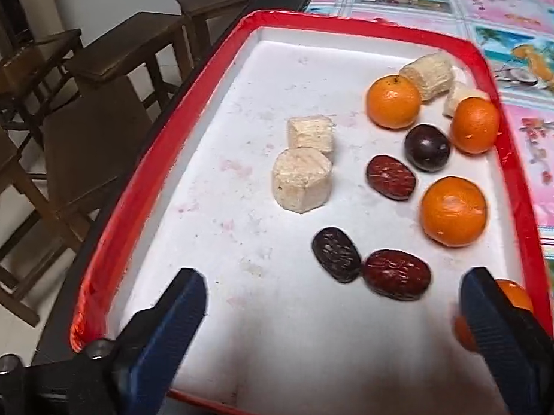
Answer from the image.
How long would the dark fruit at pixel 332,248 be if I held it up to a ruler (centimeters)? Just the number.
2.8
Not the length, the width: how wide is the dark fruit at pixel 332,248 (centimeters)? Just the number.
1.8
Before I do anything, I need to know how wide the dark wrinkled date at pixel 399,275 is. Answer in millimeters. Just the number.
22
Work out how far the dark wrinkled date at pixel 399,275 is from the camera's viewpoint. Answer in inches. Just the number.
6.2
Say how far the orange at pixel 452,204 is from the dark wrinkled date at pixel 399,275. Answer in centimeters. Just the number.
4.3
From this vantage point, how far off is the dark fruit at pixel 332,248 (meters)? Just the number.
0.168
